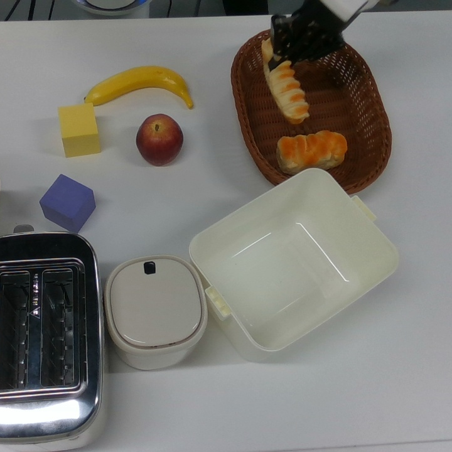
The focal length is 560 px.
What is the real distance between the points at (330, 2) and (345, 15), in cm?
2.6
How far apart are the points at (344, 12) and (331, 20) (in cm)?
7.2
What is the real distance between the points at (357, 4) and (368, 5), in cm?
4.8
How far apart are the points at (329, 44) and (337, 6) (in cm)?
16.5
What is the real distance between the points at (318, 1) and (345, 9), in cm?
8.0
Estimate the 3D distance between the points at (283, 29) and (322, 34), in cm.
6.2
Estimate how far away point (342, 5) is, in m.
0.716
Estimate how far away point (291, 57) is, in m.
0.907
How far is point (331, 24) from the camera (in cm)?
79.6
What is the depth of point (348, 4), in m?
0.712
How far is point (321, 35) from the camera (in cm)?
84.2
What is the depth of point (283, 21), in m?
0.827
